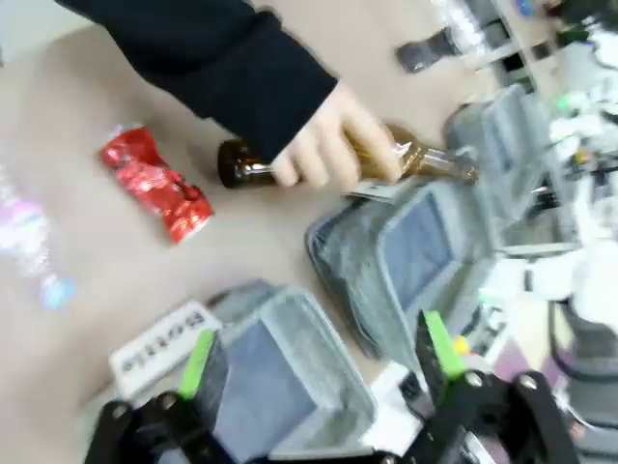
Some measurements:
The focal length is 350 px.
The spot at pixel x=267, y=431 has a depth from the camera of 38.6 cm.
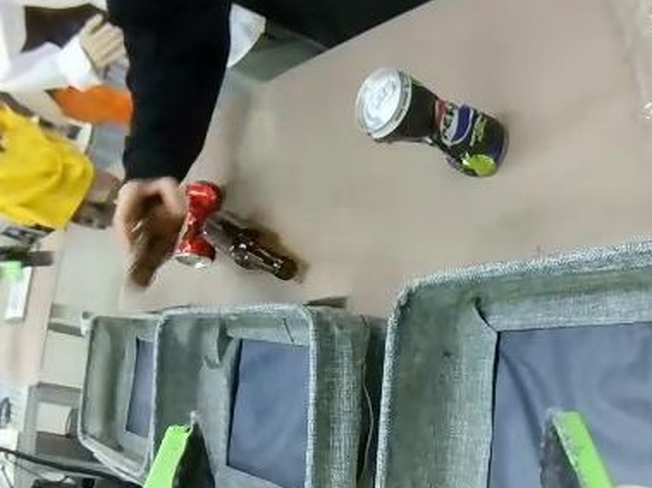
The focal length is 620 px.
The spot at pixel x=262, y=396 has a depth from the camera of 70.2 cm.
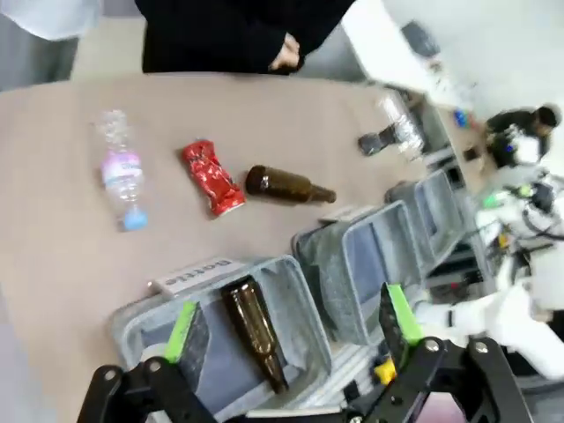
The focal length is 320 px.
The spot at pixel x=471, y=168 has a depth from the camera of 179.4 cm.
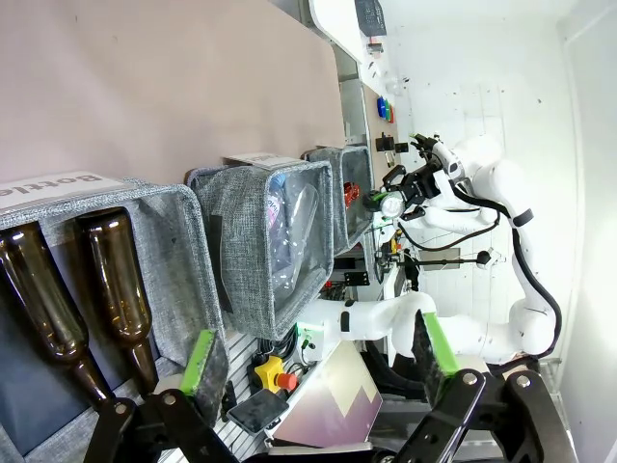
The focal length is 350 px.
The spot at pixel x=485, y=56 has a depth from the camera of 279.3 cm.
